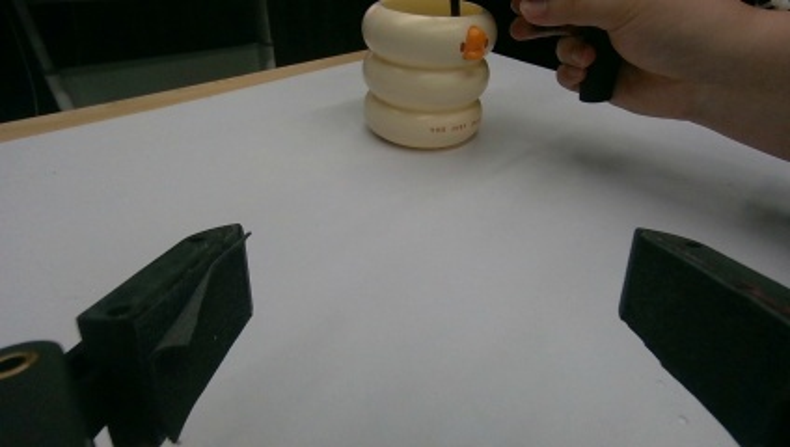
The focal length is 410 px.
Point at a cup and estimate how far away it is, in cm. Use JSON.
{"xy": [423, 66], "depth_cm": 28.6}
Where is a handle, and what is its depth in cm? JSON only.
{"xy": [597, 88], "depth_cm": 29.3}
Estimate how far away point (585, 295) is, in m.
0.215
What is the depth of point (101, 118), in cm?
40.2
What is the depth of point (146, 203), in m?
0.259
